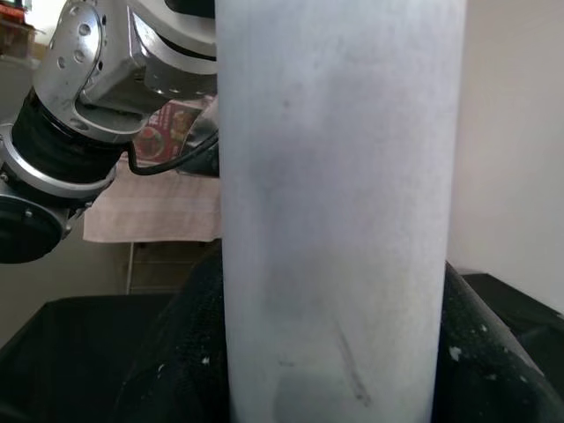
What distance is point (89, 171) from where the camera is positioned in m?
0.25

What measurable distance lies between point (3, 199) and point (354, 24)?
274 millimetres

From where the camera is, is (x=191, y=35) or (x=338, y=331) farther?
(x=191, y=35)

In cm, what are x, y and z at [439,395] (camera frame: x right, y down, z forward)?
(2.7, 3.3, 6.2)

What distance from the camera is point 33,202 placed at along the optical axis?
0.25 m

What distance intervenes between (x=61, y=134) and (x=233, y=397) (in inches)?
8.82

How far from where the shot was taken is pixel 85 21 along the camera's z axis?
7.44 inches

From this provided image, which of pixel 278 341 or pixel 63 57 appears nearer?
pixel 278 341

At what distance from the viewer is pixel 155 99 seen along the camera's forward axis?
0.690 feet

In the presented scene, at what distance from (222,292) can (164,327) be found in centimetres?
1.2

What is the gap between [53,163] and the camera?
234 millimetres

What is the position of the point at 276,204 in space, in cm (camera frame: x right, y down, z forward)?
(-0.1, 0.0, 5.5)

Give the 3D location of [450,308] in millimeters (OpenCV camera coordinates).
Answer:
(30, 18, 64)

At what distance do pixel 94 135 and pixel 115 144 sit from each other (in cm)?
1.7

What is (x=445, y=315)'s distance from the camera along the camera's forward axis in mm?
63

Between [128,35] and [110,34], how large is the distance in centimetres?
1.6

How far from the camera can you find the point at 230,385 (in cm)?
6.4

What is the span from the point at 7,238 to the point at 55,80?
0.406 ft

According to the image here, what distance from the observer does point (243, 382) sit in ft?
0.20

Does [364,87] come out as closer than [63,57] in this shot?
Yes

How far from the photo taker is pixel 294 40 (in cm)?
5.3
